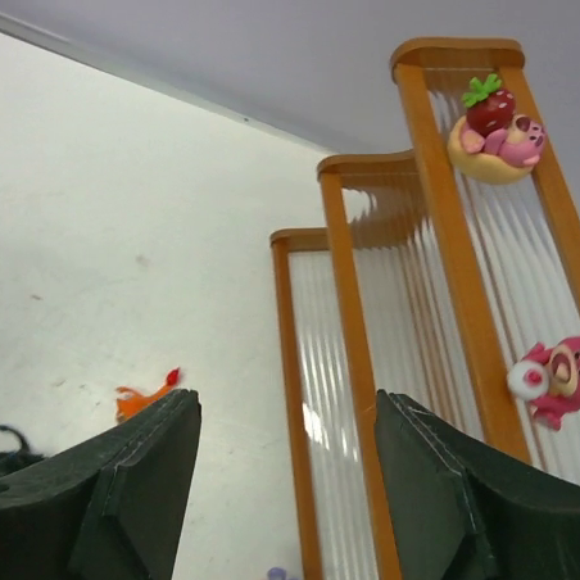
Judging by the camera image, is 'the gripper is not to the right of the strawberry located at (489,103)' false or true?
true

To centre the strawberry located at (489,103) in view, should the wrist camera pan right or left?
right

